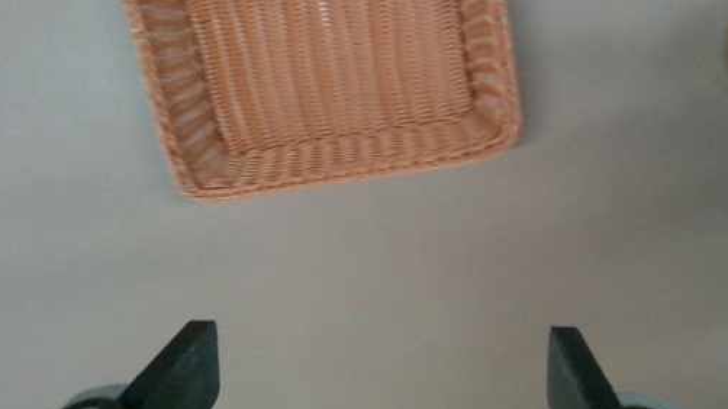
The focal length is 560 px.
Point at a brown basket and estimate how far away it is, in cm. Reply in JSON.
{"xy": [332, 47], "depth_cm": 58.0}
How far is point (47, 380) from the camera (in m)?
0.66
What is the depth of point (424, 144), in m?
0.57
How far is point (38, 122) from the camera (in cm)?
60.3
